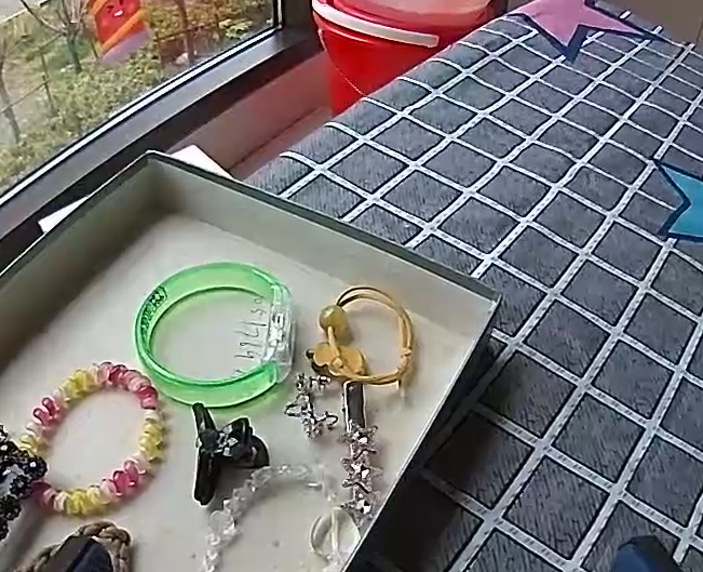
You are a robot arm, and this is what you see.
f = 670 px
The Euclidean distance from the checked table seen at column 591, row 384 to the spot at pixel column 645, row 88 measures 0.330 m.
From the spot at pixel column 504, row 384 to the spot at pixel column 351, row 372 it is 0.073 m.
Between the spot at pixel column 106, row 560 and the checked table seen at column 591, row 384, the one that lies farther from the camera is the checked table seen at column 591, row 384.
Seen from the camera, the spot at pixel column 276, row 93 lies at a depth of 1.313 m.
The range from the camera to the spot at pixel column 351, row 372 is 0.282 m.
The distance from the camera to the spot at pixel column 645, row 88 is 0.510 m.
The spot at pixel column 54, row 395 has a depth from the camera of 0.270 m.
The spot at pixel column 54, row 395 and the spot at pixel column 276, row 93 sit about 1.133 m from each other.
